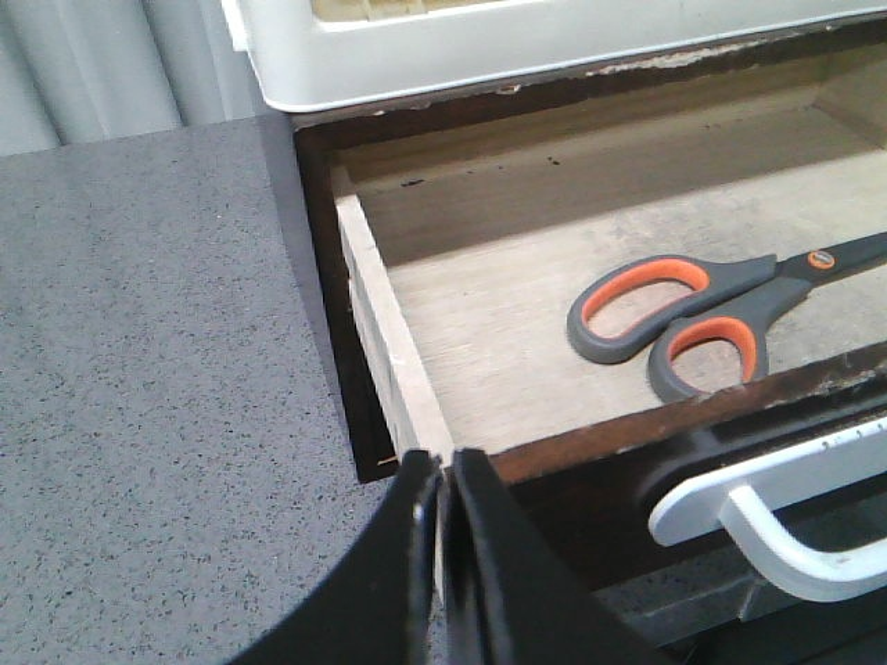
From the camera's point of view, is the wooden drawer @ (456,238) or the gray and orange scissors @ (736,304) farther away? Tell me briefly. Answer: Probably the wooden drawer.
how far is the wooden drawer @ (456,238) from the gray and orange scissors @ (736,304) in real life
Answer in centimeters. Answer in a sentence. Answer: That's roughly 13.1 centimeters.
